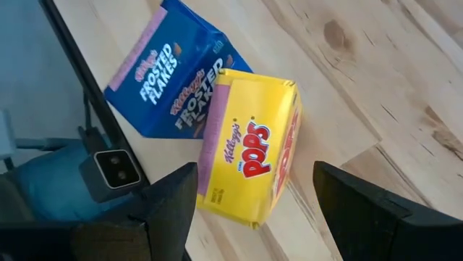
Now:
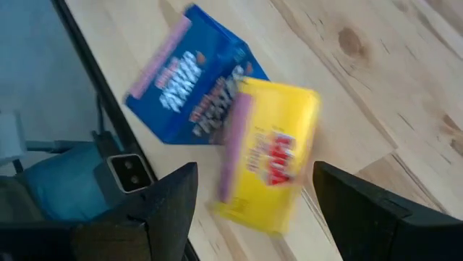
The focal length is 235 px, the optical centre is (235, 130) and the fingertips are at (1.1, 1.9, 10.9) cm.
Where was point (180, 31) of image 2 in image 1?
[157, 22]
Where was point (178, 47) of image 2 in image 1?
[153, 38]
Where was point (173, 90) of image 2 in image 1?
[152, 82]
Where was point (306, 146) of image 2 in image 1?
[284, 136]
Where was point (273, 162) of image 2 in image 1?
[251, 153]
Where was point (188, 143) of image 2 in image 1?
[170, 136]
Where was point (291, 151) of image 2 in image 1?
[268, 141]
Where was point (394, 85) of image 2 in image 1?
[378, 77]
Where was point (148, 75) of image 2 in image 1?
[126, 68]
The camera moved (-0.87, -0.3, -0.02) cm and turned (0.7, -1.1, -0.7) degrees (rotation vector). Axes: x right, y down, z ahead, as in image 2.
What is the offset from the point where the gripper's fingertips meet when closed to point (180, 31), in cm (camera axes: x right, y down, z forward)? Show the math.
Same point in image 1: (157, 22)
Lens distortion: small
Corrected for the turn = (157, 22) rotated by (-0.7, 1.1, 0.7) degrees = (164, 25)
Disparity in x = 164 - 180 = -16 px
Pixels from centre = 164 - 235 = -71 px
Depth = (focal length * move right - pixels from centre * move ahead) / disparity = (235 * (-0.87) - (-71) * (-0.02)) / (-16) = (-204.45 - 1.42) / (-16) = -205.87 / (-16) = 12.9 cm
Right of the camera = (x - centre x) * depth / focal length = (180 - 235) * 12.9 / 235 = -3.0 cm
Down from the camera = (y - centre y) * depth / focal length = (31 - 130) * 12.9 / 235 = -5.4 cm
From the fingertips = (right, down, depth) - fingertips = (-3.0, -5.4, 12.9) - (1.1, 1.9, 10.9) = (-4.1, -7.3, 2.0) cm
Between the fingers? no
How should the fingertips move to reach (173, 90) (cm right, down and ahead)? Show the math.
Same point in image 1: (152, 82)
Lens distortion: small
Corrected for the turn = (152, 82) rotated by (-0.7, 1.1, 0.7) degrees = (158, 84)
Disparity in x = 158 - 173 = -15 px
Pixels from centre = 158 - 235 = -77 px
Depth = (focal length * move right - pixels from centre * move ahead) / disparity = (235 * (-0.87) - (-77) * (-0.02)) / (-15) = (-204.45 - 1.54) / (-15) = -205.99 / (-15) = 13.7 cm
Right of the camera = (x - centre x) * depth / focal length = (173 - 235) * 13.7 / 235 = -3.6 cm
Down from the camera = (y - centre y) * depth / focal length = (90 - 130) * 13.7 / 235 = -2.3 cm
From the fingertips = (right, down, depth) - fingertips = (-3.6, -2.3, 13.7) - (1.1, 1.9, 10.9) = (-4.7, -4.2, 2.8) cm
Between the fingers? no
